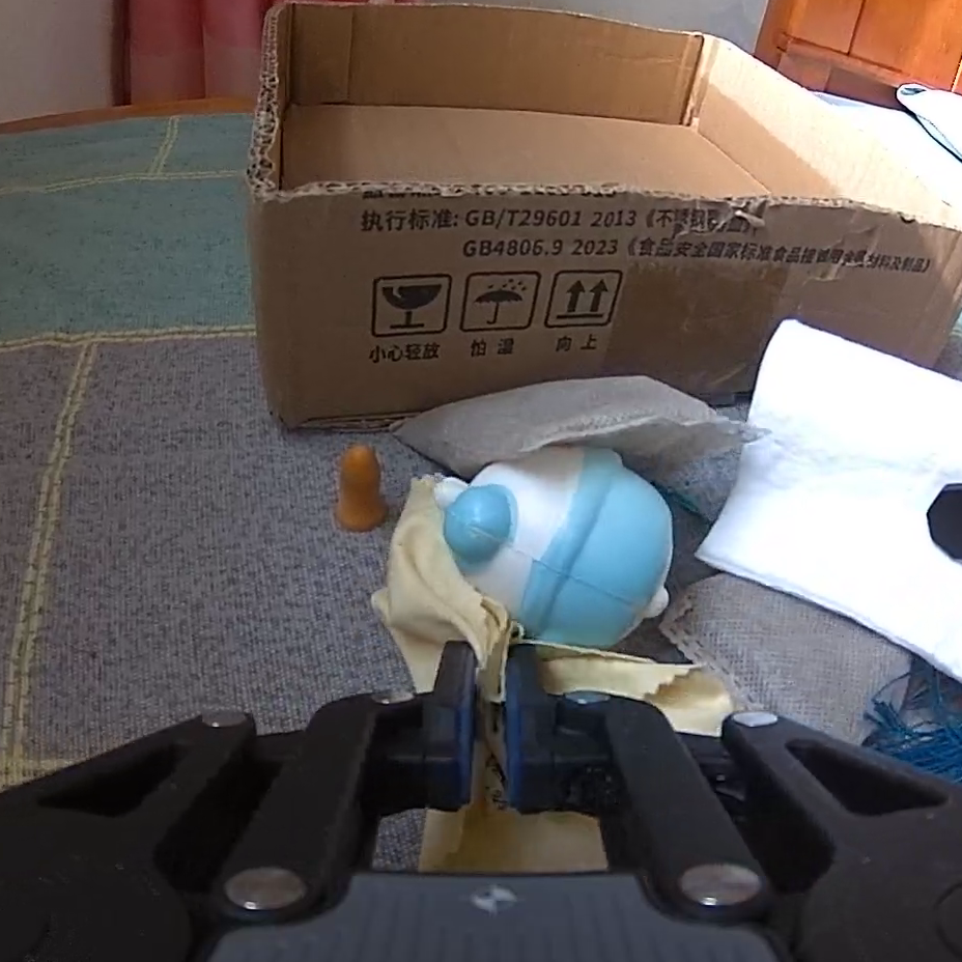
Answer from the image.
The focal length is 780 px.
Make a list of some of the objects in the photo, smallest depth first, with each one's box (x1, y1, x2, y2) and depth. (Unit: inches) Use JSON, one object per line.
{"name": "blue and white toy", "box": [435, 447, 673, 648], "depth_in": 6.3}
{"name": "gray pouch", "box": [660, 574, 911, 741], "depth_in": 6.7}
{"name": "pillow", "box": [392, 376, 758, 478], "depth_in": 7.0}
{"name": "small orange peg", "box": [335, 444, 388, 532], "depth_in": 7.8}

